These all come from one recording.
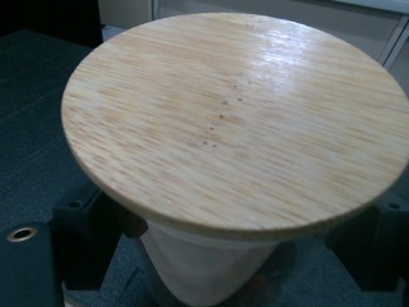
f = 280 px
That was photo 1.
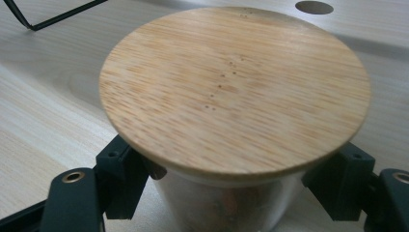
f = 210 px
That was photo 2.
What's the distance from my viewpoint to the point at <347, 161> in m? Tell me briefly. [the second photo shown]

Roughly 0.07 m.

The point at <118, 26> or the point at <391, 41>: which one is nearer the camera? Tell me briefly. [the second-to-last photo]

The point at <391, 41>.

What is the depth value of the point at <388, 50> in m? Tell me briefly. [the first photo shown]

Roughly 1.40 m.

